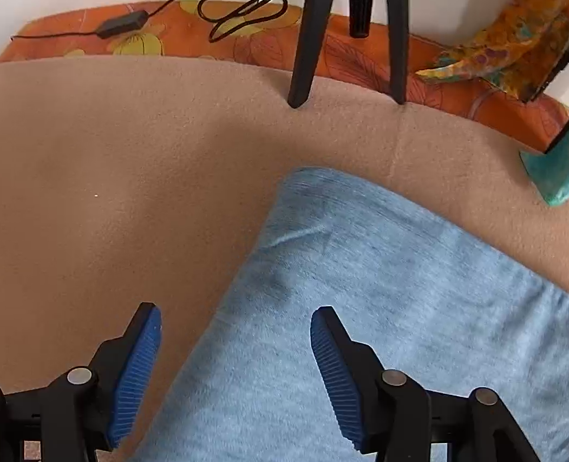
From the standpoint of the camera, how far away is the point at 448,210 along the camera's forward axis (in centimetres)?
19.4

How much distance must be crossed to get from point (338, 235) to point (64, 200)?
192mm

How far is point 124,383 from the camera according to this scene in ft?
0.226

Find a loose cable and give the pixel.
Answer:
[242,0]

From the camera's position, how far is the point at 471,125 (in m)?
0.213

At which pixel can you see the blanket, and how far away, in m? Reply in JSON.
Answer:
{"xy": [357, 291], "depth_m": 0.165}

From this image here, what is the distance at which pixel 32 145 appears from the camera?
0.225 meters

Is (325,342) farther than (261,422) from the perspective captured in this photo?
No

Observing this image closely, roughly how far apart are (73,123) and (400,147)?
0.851ft

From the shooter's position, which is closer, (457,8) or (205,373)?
(205,373)

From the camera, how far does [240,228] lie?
0.193 meters

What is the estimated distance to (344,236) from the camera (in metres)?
0.173

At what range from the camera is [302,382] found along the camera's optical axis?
14.3 cm

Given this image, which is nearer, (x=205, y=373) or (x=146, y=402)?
(x=205, y=373)

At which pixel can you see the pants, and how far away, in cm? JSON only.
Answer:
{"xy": [393, 319], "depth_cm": 16.4}

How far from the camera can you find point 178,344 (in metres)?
0.172

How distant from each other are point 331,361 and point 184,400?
0.083 metres

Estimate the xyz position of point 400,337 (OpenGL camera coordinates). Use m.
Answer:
(0.063, -0.056, -0.162)

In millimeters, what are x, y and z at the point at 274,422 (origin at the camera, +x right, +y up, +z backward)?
(-2, -89, -135)

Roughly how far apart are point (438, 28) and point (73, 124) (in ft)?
1.091

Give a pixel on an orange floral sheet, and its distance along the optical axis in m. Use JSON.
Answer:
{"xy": [177, 32], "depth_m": 0.258}
